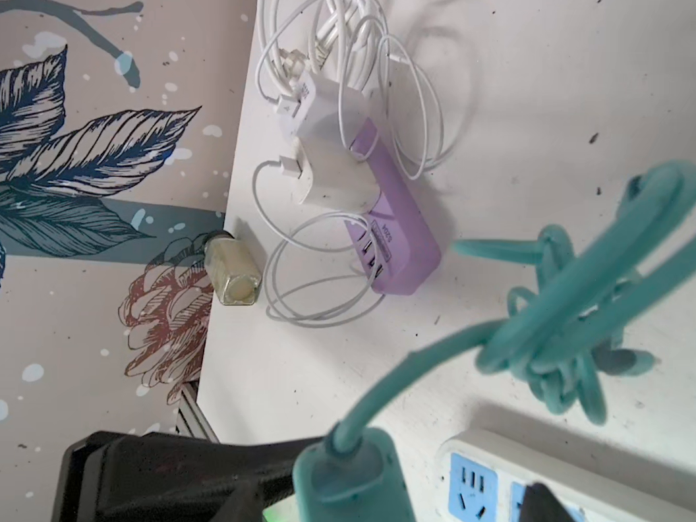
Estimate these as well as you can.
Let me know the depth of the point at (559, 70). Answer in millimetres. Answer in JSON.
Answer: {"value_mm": 249}
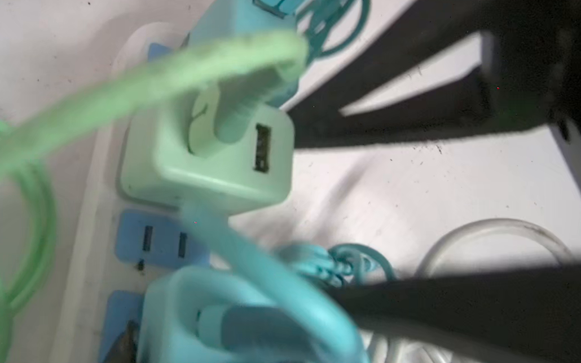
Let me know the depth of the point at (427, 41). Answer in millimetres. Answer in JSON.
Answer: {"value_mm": 98}
